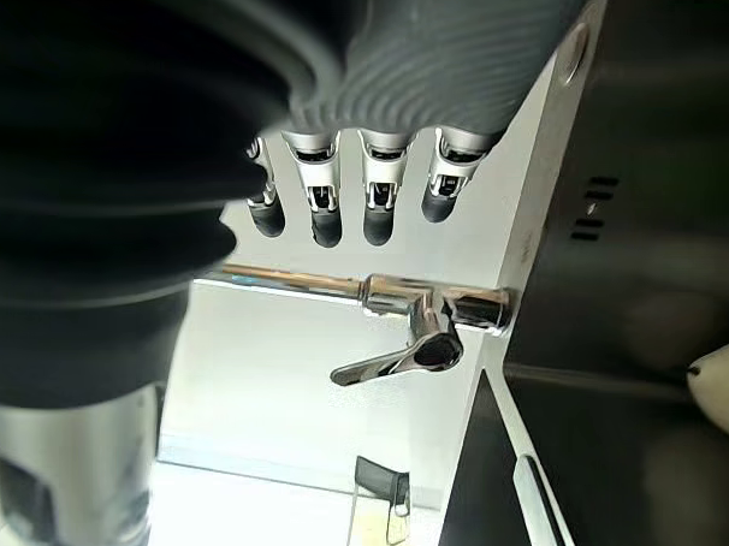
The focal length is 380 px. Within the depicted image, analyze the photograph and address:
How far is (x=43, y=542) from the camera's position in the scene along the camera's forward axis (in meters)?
0.061

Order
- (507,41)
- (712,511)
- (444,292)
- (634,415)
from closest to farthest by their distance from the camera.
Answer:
(507,41)
(712,511)
(634,415)
(444,292)

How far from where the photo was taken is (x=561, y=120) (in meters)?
0.278

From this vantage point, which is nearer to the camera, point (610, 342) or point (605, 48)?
point (605, 48)

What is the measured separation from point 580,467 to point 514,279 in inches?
5.80

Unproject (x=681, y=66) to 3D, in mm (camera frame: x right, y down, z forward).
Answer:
(195, -127, 243)

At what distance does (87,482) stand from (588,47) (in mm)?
325

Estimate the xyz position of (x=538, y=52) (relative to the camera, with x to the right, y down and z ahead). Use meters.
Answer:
(0.034, -0.044, 0.078)

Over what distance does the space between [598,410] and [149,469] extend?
325 mm

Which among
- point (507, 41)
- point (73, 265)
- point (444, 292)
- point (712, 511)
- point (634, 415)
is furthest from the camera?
point (444, 292)

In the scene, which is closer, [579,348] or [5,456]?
[5,456]

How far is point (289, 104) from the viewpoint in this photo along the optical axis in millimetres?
71

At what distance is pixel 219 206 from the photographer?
0.066 metres

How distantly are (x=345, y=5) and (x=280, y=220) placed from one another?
156 millimetres

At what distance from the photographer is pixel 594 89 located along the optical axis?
25.5 centimetres

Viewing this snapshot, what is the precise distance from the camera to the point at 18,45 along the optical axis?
0.134ft

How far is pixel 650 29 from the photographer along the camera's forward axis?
0.238 meters

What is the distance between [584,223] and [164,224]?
296mm

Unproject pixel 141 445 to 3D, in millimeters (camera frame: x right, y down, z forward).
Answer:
(-43, 33, 69)

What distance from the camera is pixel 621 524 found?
0.724 feet

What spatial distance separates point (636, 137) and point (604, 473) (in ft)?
0.735

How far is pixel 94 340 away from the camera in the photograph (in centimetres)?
5.5

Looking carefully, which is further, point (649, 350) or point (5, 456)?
point (649, 350)
